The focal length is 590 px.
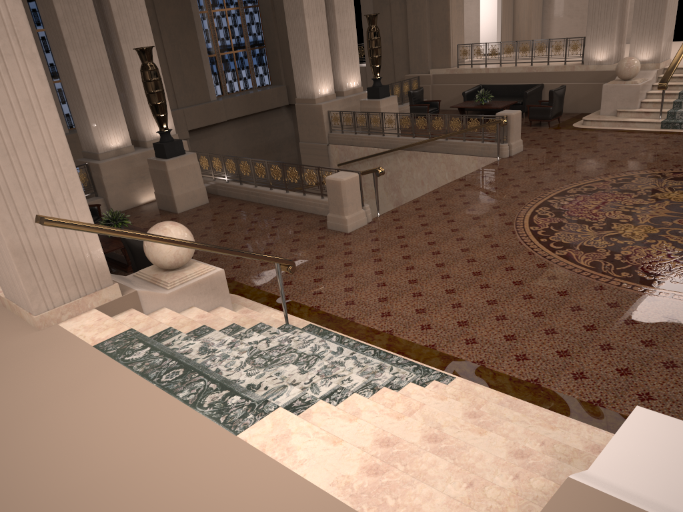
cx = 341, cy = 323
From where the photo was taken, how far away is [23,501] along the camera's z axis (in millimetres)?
3026

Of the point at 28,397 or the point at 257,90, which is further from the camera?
the point at 257,90

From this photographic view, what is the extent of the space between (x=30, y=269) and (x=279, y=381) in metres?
2.29

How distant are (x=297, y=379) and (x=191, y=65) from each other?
707 inches

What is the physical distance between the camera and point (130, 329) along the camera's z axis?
4.65 metres

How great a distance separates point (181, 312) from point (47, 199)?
160 centimetres

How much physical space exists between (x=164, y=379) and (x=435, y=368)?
253cm

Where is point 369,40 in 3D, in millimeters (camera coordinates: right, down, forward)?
(647, -6622, 13740)

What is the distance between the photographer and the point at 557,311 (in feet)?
20.0

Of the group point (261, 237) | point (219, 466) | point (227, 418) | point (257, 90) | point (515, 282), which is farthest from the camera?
point (257, 90)

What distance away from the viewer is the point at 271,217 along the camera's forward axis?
1002 cm

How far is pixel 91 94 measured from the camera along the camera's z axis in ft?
35.4

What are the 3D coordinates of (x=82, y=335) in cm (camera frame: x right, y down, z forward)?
(-205, 10, 464)

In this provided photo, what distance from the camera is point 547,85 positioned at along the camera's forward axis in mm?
15084

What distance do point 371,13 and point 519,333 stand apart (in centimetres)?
1584

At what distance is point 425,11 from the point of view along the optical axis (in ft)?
55.1

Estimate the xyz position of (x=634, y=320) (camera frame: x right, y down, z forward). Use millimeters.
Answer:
(2875, -30, 5764)

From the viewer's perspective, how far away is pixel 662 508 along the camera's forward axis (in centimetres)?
264

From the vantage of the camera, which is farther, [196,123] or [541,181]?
[196,123]

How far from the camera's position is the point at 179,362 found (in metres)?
4.10

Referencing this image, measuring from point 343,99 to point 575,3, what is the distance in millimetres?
9928

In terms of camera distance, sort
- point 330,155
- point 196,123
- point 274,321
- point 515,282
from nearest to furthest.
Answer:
point 274,321 → point 515,282 → point 330,155 → point 196,123
